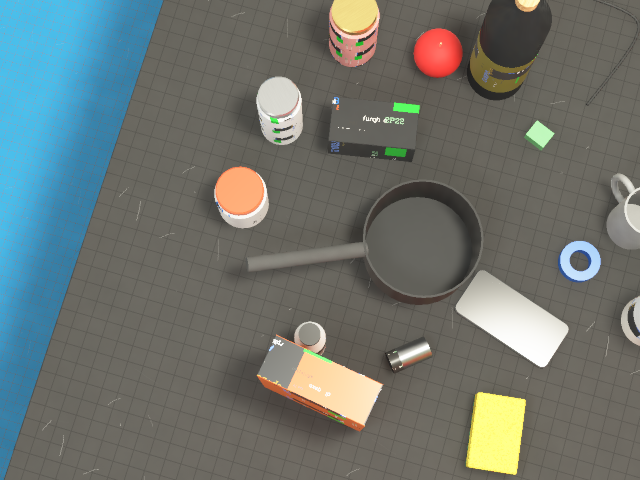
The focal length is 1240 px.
does the spot at x=343, y=132 sit further than 3 meters away from the lens
Yes or no?
Answer:
No
So how far away from us is the battery at x=408, y=355 in this picture? Give it in meters. Roughly is fine. Leave out the unit.
Answer:
1.8
The spot at x=5, y=275 vs the pot at x=406, y=243: how much deeper into the scene is the first? Give it in meters. Roughly is fine. Leave out the unit.
Answer:
0.7
How much distance separates the camera from the block at x=539, y=135? Give it in meters. Roughly is fine. Leave out the unit.
Answer:
1.9
